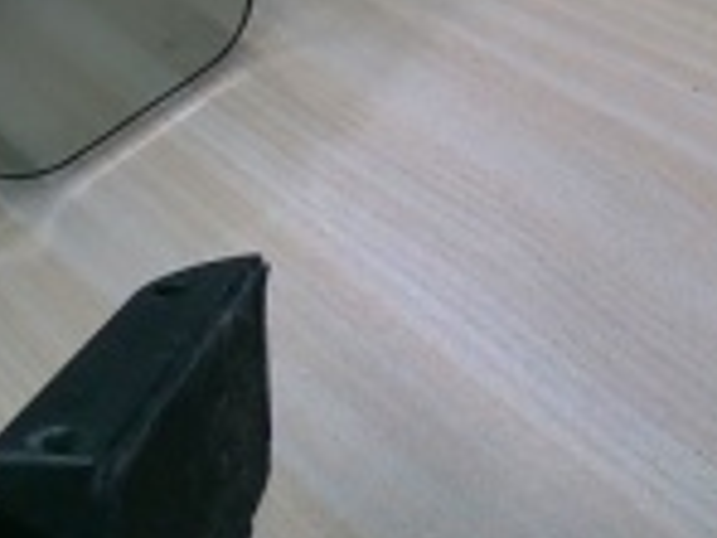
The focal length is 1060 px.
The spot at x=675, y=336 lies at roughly 15.1 cm from the camera.
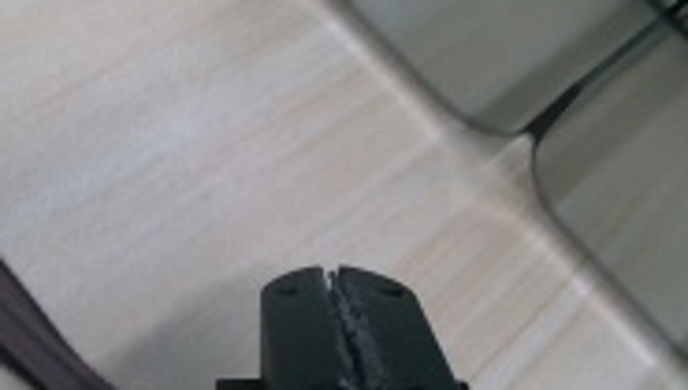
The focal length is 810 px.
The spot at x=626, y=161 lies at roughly 16.4 cm from the camera.
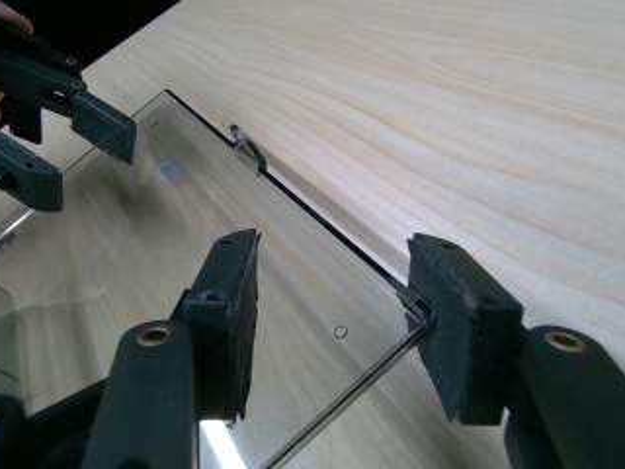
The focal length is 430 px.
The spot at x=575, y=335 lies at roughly 7.0 cm from the camera.
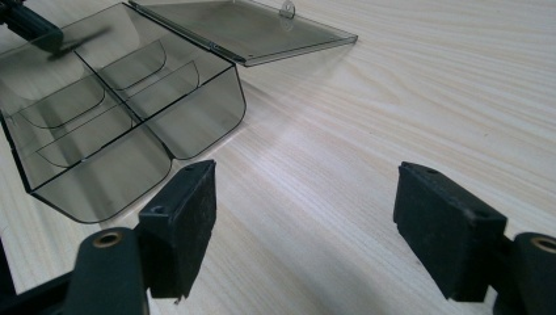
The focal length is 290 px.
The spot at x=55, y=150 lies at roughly 21.2 cm from the camera.
